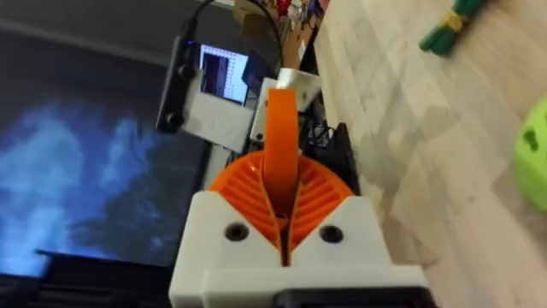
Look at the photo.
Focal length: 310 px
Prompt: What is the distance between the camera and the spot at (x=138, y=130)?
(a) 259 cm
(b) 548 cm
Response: a

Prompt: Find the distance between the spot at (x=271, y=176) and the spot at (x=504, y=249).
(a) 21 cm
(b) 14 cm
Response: a

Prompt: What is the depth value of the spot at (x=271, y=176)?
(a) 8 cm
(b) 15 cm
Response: b

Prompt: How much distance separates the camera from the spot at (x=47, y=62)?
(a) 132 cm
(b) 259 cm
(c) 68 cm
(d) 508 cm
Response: b

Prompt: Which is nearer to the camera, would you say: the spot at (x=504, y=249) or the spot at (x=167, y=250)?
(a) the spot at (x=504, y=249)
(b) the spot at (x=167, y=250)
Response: a

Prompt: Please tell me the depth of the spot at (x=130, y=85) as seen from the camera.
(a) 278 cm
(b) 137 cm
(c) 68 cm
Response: a

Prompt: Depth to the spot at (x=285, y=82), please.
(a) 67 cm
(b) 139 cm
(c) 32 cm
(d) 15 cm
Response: c

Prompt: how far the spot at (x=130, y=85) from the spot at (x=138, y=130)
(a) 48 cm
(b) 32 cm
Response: a

